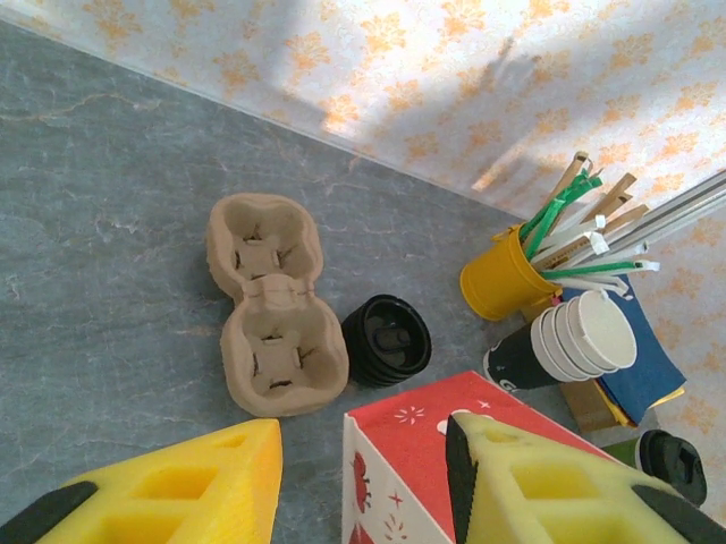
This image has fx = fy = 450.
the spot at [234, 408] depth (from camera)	16.1 inches
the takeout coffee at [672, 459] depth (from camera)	19.1 inches
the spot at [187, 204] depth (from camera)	19.0 inches
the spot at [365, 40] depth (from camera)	21.1 inches
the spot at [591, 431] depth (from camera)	23.8 inches
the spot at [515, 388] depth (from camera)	21.9 inches
